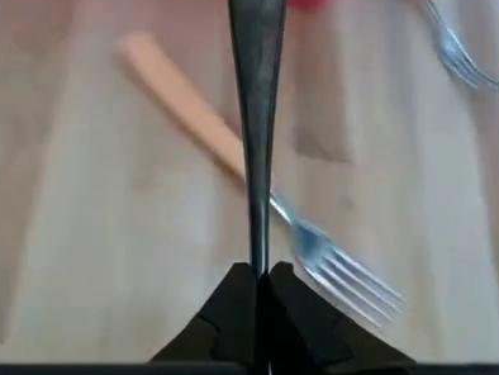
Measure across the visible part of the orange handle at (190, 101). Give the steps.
Actual size ≈ 1.9 cm
Edge pixels: (175, 115), (200, 94)
Apparent size = √((200 - 175)² + (115 - 94)²) = 33 px
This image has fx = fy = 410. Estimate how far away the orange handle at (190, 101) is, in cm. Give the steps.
Distance = focal length × actual size / apparent size = 410 × 1.9 / 33 = 23.6 cm
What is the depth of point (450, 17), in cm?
31.2
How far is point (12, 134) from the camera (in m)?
0.208
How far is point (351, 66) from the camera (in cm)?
27.4
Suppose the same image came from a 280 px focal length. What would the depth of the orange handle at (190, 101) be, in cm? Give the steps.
Distance = focal length × actual size / apparent size = 280 × 1.9 / 33 = 16.1 cm
